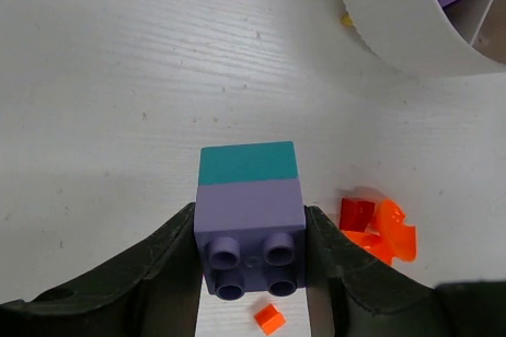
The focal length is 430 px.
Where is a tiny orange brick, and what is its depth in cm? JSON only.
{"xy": [269, 318], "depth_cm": 28.9}
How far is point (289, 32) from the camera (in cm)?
28.5
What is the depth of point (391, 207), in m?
0.315
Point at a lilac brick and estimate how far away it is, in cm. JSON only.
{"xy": [248, 223], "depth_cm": 12.2}
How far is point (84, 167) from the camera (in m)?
0.245
